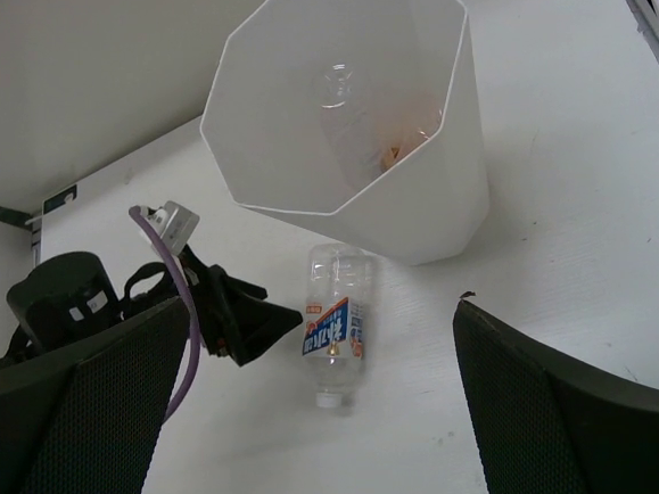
- The spot at pixel (335, 417) is further than the spot at pixel (54, 468) by how much?
A: 18.8 inches
B: 4.4 inches
C: 9.1 inches
- A
- depth of the spot at pixel (469, 212)
A: 36.4 inches
B: 17.5 inches
C: 156.7 inches
D: 75.5 inches
- B
- what depth is the spot at pixel (348, 217) at
A: 4.6 inches
B: 7.4 inches
C: 12.2 inches
D: 2.8 inches
- C
- Depth estimate for the spot at pixel (434, 66), please.
A: 9.2 inches
B: 16.5 inches
C: 29.5 inches
D: 5.2 inches
- B
- Could you figure out which of the spot at pixel (314, 71) and the spot at pixel (339, 413) is farther away?
A: the spot at pixel (314, 71)
B: the spot at pixel (339, 413)
- B
- Estimate how far the spot at pixel (339, 413) lies from the spot at pixel (348, 217) in the physical scene.
A: 5.3 inches
B: 8.4 inches
C: 13.4 inches
- C
- In the actual world, the spot at pixel (434, 66) is how far from the spot at pixel (335, 417)?
A: 16.5 inches
B: 9.0 inches
- A
